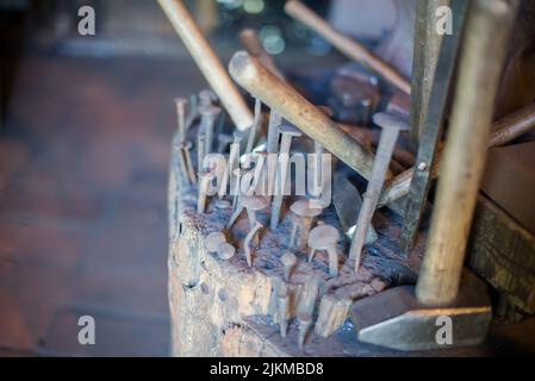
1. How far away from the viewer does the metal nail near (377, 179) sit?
86.8 centimetres
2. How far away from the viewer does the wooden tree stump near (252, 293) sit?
88.5 centimetres
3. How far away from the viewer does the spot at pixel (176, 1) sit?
97.3 centimetres
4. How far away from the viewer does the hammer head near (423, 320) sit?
84.5 centimetres
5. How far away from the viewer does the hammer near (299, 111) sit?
84.0 centimetres
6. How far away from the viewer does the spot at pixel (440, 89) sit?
81.3 centimetres
